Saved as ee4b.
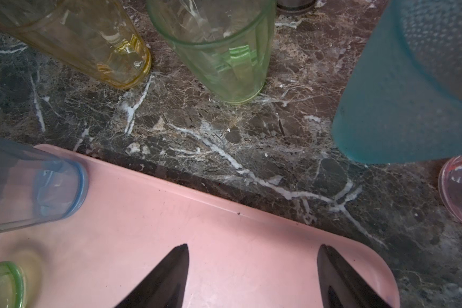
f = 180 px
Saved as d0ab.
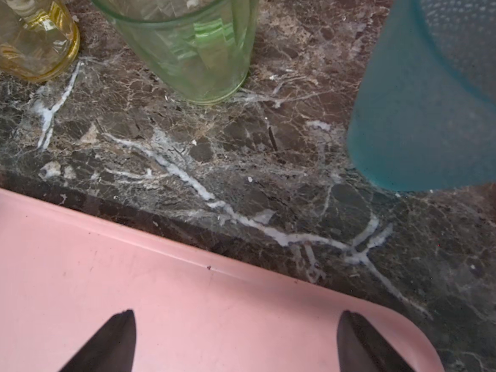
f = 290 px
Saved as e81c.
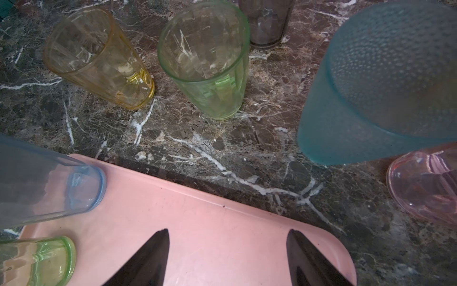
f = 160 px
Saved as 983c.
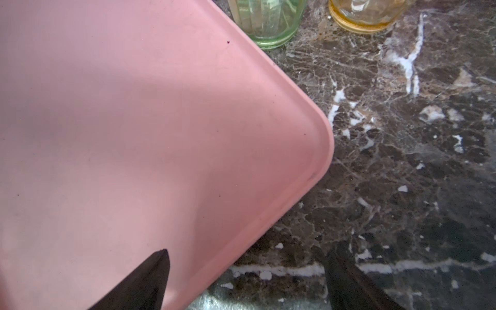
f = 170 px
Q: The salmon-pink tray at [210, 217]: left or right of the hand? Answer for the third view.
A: left
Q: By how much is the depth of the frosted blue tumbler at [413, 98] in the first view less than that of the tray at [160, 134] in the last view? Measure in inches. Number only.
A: 3.2
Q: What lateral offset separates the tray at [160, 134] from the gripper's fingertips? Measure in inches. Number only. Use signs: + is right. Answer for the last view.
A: -2.8
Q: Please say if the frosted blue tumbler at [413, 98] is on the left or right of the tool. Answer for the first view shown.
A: right
